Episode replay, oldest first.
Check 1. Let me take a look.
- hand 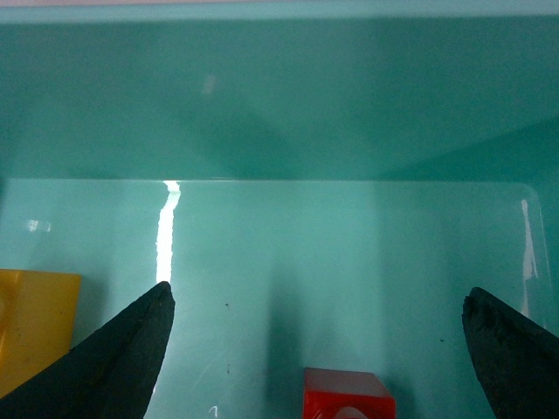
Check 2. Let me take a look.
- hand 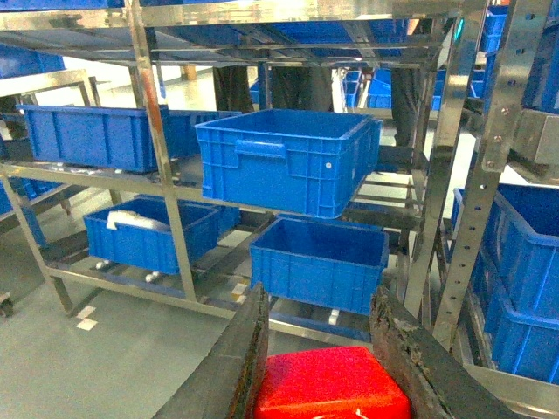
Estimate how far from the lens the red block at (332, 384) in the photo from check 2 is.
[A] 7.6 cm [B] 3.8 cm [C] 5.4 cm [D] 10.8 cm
A
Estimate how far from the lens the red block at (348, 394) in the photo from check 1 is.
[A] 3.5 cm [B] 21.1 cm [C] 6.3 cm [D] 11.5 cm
D
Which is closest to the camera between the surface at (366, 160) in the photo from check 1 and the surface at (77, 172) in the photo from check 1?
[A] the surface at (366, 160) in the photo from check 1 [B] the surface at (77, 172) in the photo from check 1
A
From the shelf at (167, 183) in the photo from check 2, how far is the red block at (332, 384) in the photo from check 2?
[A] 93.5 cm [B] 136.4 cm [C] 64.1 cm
A
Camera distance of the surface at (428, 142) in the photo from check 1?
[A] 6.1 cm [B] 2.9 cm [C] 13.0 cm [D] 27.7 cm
C
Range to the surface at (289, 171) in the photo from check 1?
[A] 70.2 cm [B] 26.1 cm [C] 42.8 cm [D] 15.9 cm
D
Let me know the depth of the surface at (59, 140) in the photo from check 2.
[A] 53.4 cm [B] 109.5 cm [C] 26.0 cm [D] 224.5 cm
B
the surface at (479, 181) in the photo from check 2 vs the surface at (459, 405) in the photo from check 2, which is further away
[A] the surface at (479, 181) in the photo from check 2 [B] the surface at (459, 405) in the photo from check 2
A
